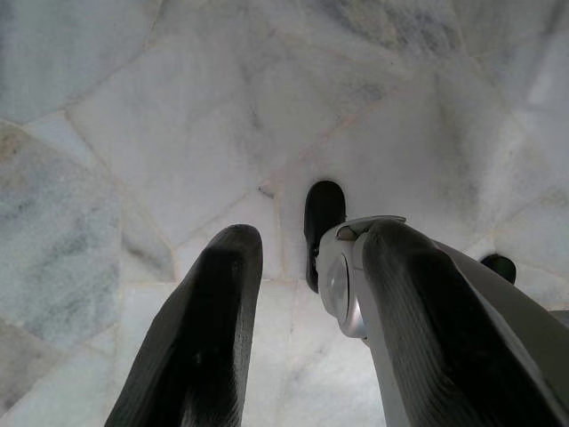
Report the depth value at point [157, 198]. Depth: 64.5 centimeters.
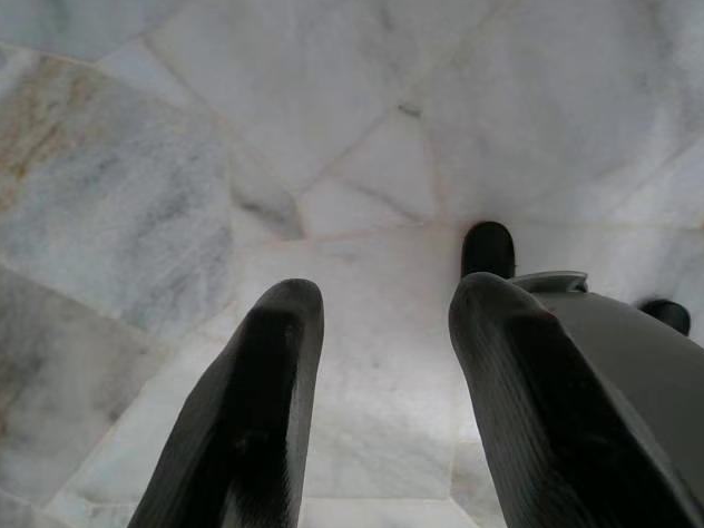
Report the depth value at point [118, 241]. Depth: 67.8 centimeters.
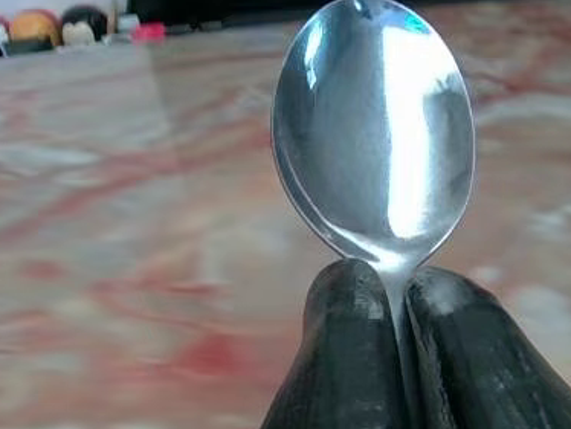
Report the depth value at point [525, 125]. Depth: 38.5 centimeters.
